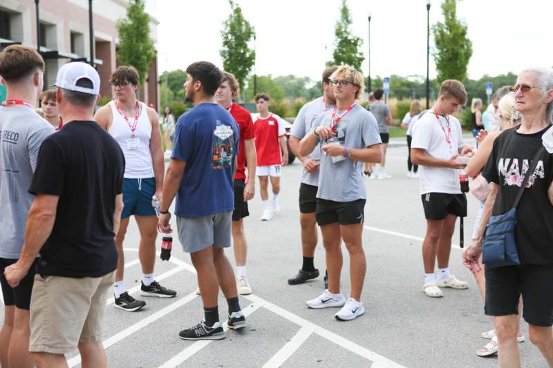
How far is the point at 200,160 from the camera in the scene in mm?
4871

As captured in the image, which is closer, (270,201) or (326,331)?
(326,331)

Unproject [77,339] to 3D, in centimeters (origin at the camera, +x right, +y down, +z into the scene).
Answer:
(-103, 80, 324)

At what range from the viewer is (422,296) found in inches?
242

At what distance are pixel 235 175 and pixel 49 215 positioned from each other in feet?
11.2

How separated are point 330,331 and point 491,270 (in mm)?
1853

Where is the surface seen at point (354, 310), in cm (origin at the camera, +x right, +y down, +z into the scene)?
(69, 110, 549)

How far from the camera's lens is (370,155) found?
5.37 m

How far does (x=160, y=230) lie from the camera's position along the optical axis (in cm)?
519

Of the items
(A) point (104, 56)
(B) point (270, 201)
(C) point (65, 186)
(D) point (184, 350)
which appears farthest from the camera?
(A) point (104, 56)

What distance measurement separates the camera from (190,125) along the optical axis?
4801 mm

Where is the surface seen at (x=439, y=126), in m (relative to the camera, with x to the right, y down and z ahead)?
(1.61, -0.57, 6.18)

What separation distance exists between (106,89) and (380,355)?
41.2 metres

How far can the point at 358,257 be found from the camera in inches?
217

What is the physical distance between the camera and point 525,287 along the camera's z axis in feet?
11.7

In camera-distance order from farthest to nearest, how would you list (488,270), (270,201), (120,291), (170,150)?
(170,150)
(270,201)
(120,291)
(488,270)

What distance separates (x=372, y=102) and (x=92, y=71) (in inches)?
569

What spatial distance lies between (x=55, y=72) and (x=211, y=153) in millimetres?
31542

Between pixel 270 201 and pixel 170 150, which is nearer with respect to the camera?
pixel 270 201

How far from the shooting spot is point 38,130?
3.45m

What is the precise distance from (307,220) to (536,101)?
11.2 feet

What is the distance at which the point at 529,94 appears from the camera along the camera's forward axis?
357 centimetres

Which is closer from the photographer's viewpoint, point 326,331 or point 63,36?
point 326,331
